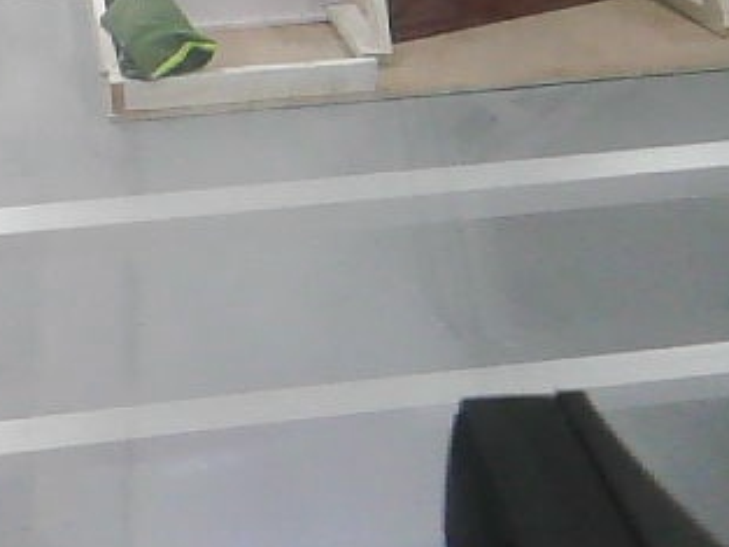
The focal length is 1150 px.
Q: How far into the scene is the surface at (359, 82), counting from the camera?
A: It's 31.5 cm away.
Q: what is distance of the surface at (620, 392) to the camera
A: It's about 38.0 cm away.
Q: Could you estimate how far the surface at (415, 201) is from the camera?
A: I'd estimate 32.2 cm.
Q: Could you estimate how far the surface at (485, 50) is from the camera?
A: 31.5 cm from the camera.
